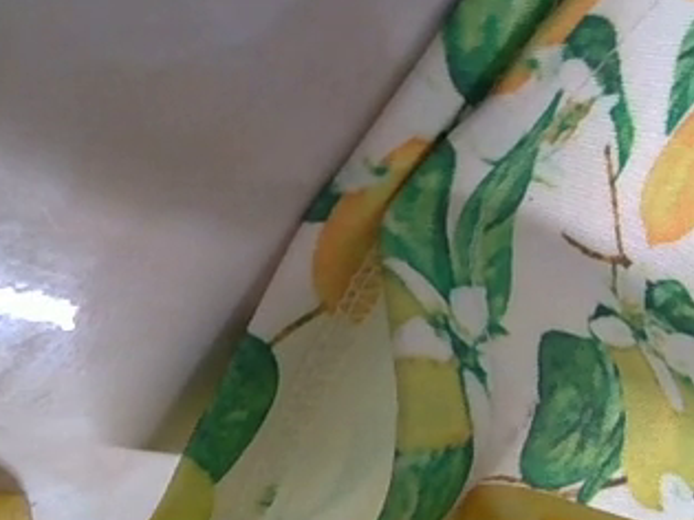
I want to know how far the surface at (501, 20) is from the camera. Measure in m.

Close to 0.081 m.

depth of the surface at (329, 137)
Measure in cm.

Depth: 8.1 cm.

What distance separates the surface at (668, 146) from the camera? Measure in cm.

That's 11.0 cm.

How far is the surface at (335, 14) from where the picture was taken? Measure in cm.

7.3 cm.

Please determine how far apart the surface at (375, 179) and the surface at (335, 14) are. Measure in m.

About 0.017 m.

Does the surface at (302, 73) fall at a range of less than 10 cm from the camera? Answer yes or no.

yes

